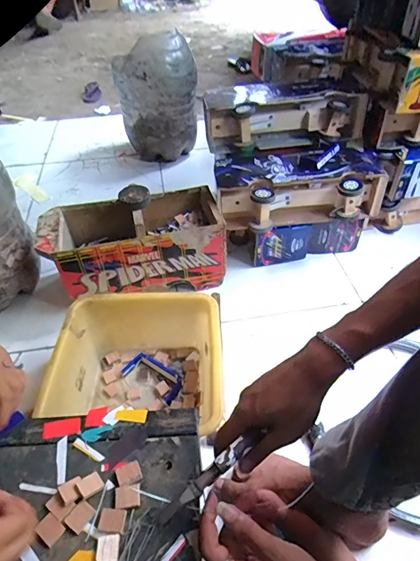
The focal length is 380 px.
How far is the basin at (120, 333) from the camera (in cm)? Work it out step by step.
Edge pixels: (33, 407), (224, 407)
Physical span ~ 33.6 cm
Span in the image = 224 - 33 = 191 px
Depth = focal length * physical span / span in the image = 380 * 33.6 / 191 = 66.8 cm
